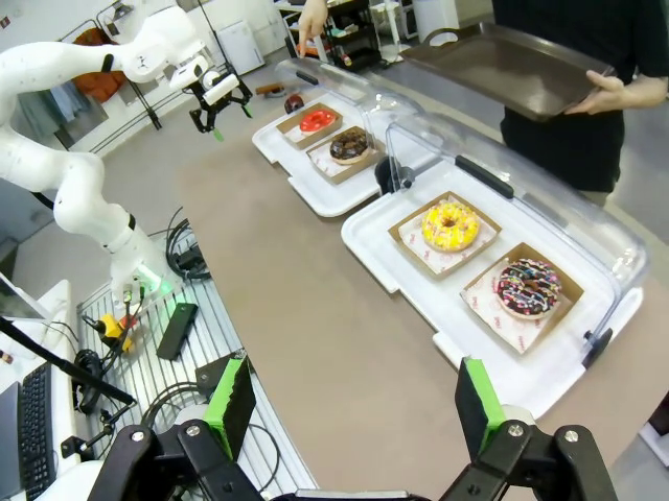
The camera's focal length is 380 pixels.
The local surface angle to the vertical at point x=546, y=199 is 77°.
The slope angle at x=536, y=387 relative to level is 15°.
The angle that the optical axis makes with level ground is 48°.
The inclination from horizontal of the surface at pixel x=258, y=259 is 0°.
